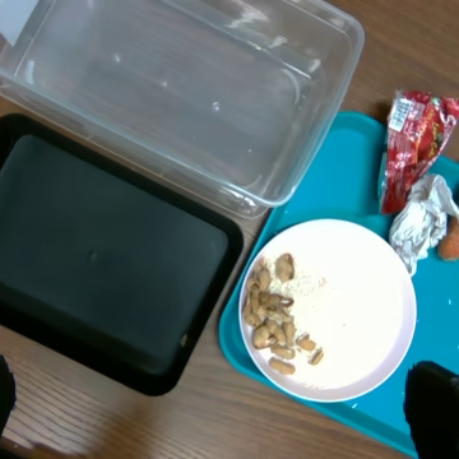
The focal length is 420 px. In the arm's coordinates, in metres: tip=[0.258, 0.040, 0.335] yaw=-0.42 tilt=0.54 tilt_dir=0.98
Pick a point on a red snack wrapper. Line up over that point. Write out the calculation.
Red snack wrapper: at (426, 114)
Spot straight below the gripper: (176, 286)
Error right in the picture ~ 0.252 m
Error up in the picture ~ 0.178 m
Picture right, in the arm's axes = (cos(yaw), sin(yaw)) = (cos(-0.42), sin(-0.42)) = (0.913, -0.408)
Picture up, in the arm's axes = (-sin(yaw), cos(yaw)) = (0.408, 0.913)
Move = error right * picture right + error up * picture up = 0.252 * (0.913, -0.408) + 0.178 * (0.408, 0.913) = (0.303, 0.060) m
Target = tip + move = (0.258, 0.040) + (0.303, 0.060) = (0.561, 0.100) m
Distance to move = sqrt(0.303**2 + 0.060**2) = 0.309 m
Lined up before moving (within 0.02 m)? 0.309 >= 0.02, so no
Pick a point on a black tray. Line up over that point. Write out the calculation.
Black tray: at (72, 249)
Spot straight below the gripper: (176, 286)
Error right in the picture ~ -0.109 m
Error up in the picture ~ 0.038 m
Picture right, in the arm's axes = (cos(yaw), sin(yaw)) = (cos(-0.42), sin(-0.42)) = (0.913, -0.408)
Picture up, in the arm's axes = (-sin(yaw), cos(yaw)) = (0.408, 0.913)
Move = error right * picture right + error up * picture up = -0.109 * (0.913, -0.408) + 0.038 * (0.408, 0.913) = (-0.084, 0.079) m
Target = tip + move = (0.258, 0.040) + (-0.084, 0.079) = (0.174, 0.119) m
Distance to move = sqrt((-0.084)**2 + 0.079**2) = 0.115 m
Lined up before moving (within 0.02 m)? 0.115 >= 0.02, so no
